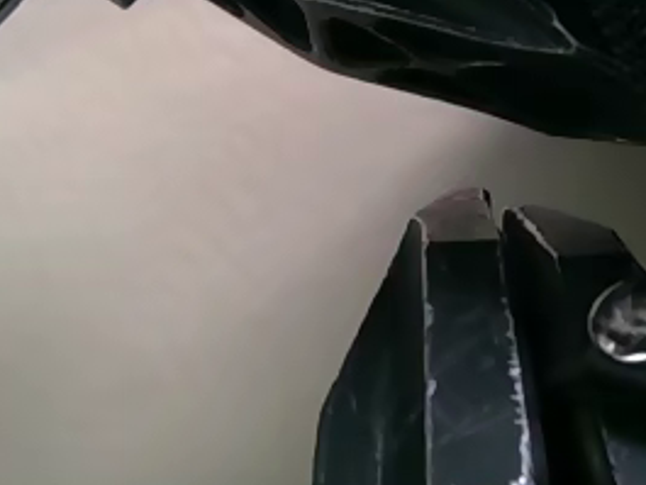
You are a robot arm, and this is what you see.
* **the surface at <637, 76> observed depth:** 0.075 m
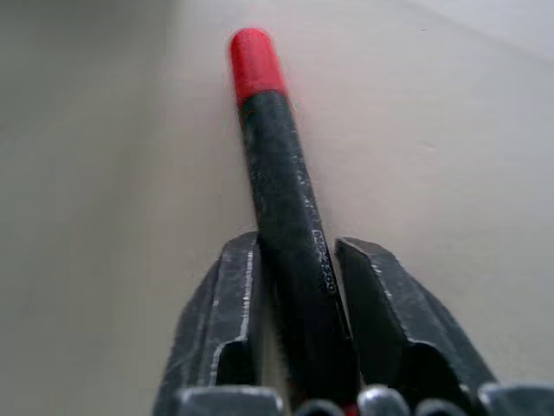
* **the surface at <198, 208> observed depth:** 0.112 m
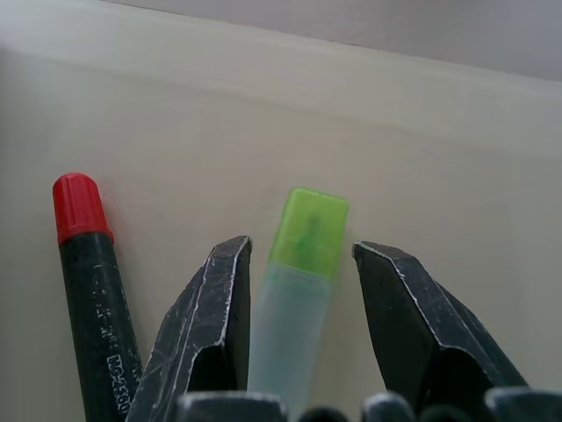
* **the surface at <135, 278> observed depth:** 0.135 m
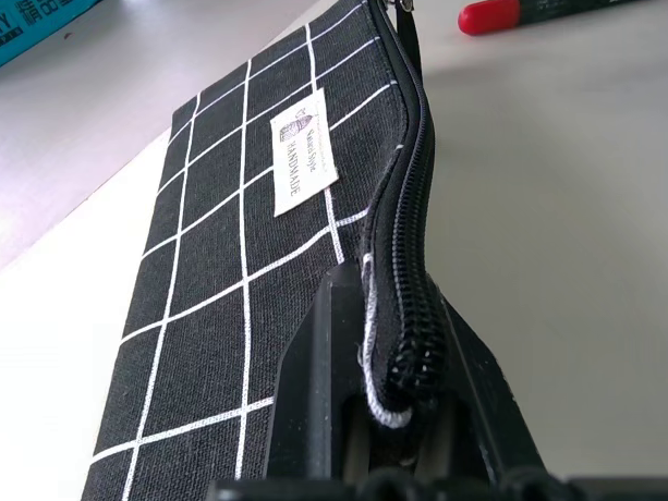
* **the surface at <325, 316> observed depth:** 0.072 m
